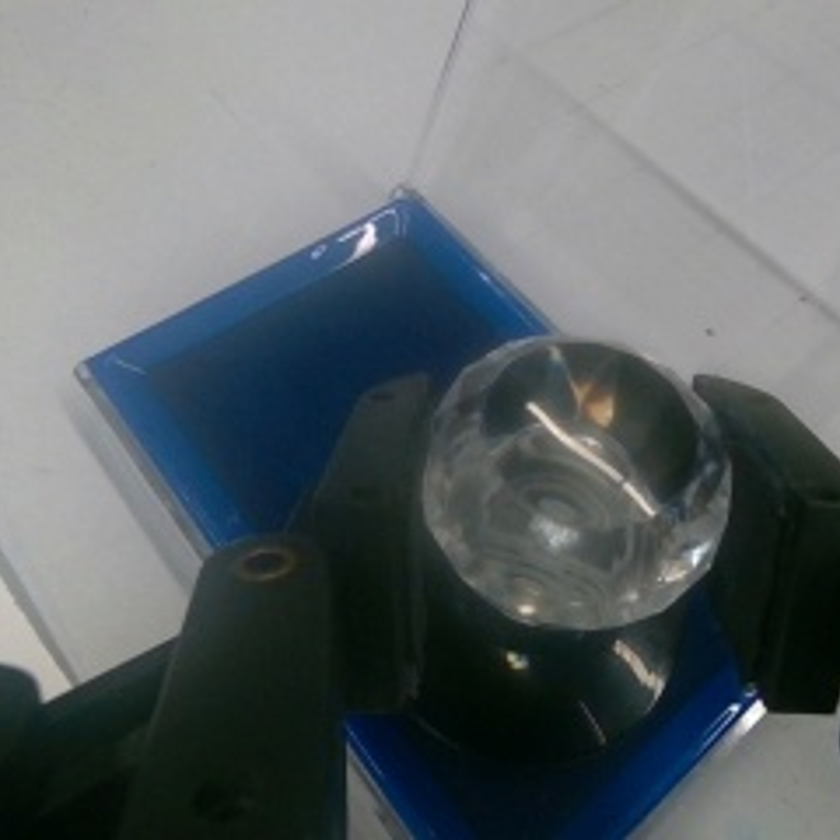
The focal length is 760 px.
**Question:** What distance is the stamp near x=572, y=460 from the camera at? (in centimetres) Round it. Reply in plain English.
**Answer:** From the lens, the stamp near x=572, y=460 is about 9 centimetres away.

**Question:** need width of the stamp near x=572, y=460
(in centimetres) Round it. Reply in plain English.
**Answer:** The stamp near x=572, y=460 is approximately 3 centimetres in width.

